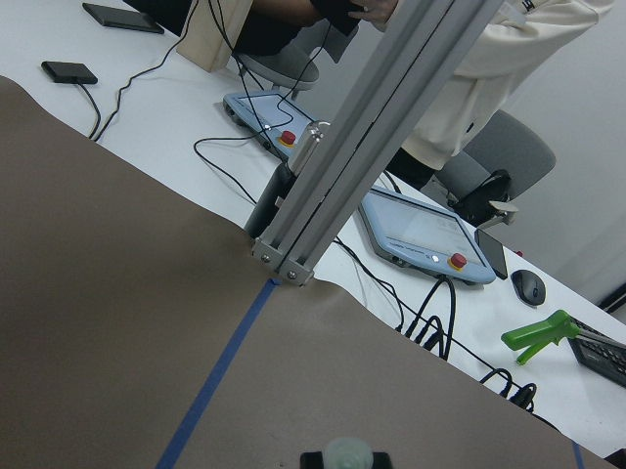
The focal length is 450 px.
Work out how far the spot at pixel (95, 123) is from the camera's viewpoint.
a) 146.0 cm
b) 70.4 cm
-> b
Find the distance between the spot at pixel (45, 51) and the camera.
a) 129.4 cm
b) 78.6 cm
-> b
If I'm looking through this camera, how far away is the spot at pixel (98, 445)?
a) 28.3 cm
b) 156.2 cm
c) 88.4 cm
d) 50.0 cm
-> a
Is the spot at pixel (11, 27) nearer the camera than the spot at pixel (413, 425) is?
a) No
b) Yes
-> a
